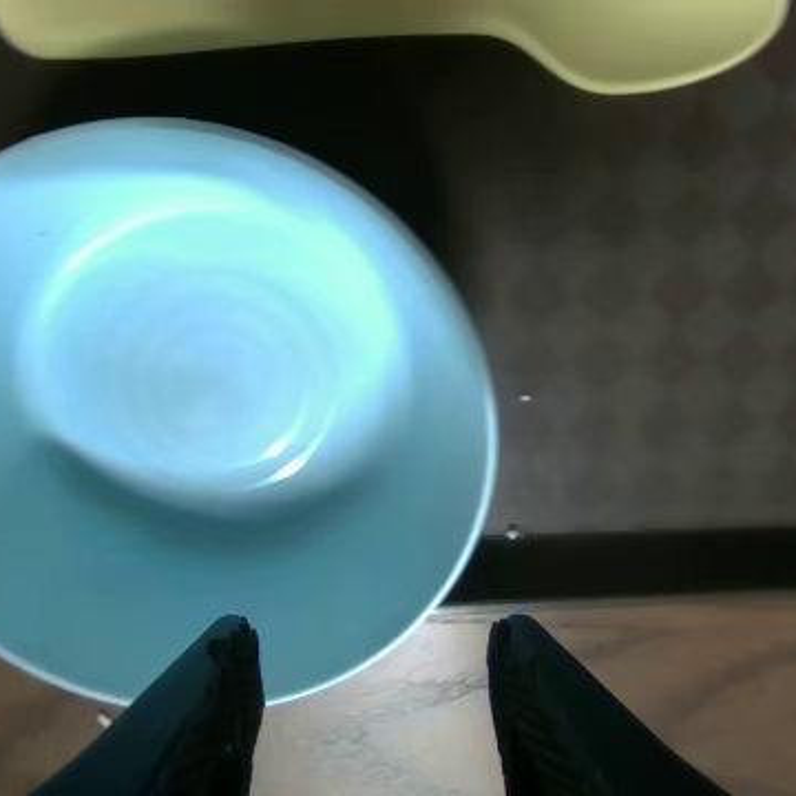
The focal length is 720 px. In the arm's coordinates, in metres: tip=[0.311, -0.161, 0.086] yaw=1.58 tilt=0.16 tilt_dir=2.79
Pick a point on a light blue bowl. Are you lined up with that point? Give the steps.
Light blue bowl: at (56, 542)
Where the gripper would land: (345, 425)
Offset right in the image ≈ -0.068 m
Offset up in the image ≈ -0.023 m
Image right, in the arm's axes = (cos(yaw), sin(yaw)) = (cos(1.58), sin(1.58)) = (-0.009, 1.000)
Image up, in the arm's axes = (-sin(yaw), cos(yaw)) = (-1.000, -0.009)
Move = offset right × image right + offset up × image up = -0.068 × (-0.009, 1.000) + (-0.023) × (-1.000, -0.009) = (0.024, -0.068) m
Target = tip + move = (0.311, -0.161) + (0.024, -0.068) = (0.335, -0.229) m
Length of the move = √(0.024² + (-0.068)²) = 0.072 m
Lined up (within 0.02 m)? 0.072 ≥ 0.02, so no
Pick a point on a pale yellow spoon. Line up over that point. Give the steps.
Pale yellow spoon: at (620, 45)
Where the gripper would land: (345, 425)
Offset right in the image ≈ 0.056 m
Offset up in the image ≈ 0.086 m
Image right, in the arm's axes = (cos(yaw), sin(yaw)) = (cos(1.58), sin(1.58)) = (-0.009, 1.000)
Image up, in the arm's axes = (-sin(yaw), cos(yaw)) = (-1.000, -0.009)
Move = offset right × image right + offset up × image up = 0.056 × (-0.009, 1.000) + 0.086 × (-1.000, -0.009) = (-0.087, 0.055) m
Target = tip + move = (0.311, -0.161) + (-0.087, 0.055) = (0.224, -0.106) m
Length of the move = √((-0.087)² + 0.055²) = 0.103 m
Lined up before the move (within 0.02 m)? 0.103 ≥ 0.02, so no
